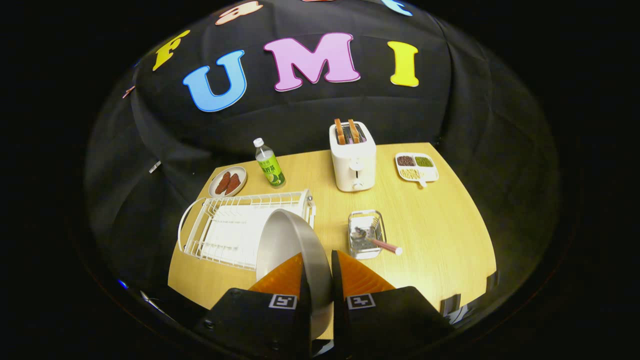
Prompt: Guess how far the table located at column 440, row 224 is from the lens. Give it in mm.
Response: 353 millimeters

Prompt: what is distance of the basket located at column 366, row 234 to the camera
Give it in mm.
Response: 358 millimeters

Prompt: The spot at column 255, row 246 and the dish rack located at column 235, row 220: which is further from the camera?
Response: the dish rack located at column 235, row 220

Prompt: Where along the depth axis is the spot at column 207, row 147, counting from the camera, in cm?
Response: 67 centimeters

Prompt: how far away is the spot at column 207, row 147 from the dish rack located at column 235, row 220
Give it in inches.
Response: 21 inches

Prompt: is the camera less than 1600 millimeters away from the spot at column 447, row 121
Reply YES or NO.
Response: YES

